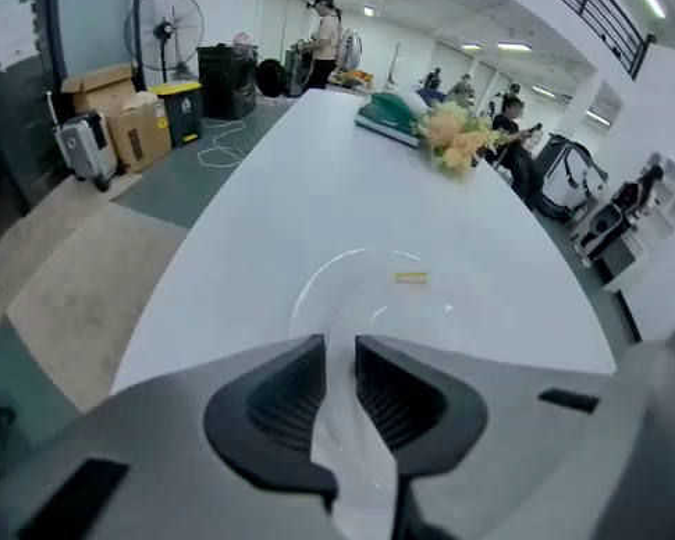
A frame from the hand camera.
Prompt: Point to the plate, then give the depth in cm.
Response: (376, 286), 20 cm

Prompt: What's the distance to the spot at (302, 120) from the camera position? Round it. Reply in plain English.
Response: Seen from the camera, the spot at (302, 120) lies at a depth of 38 cm.

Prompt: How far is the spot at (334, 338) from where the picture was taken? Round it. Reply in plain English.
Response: The camera sees the spot at (334, 338) at a depth of 17 cm.

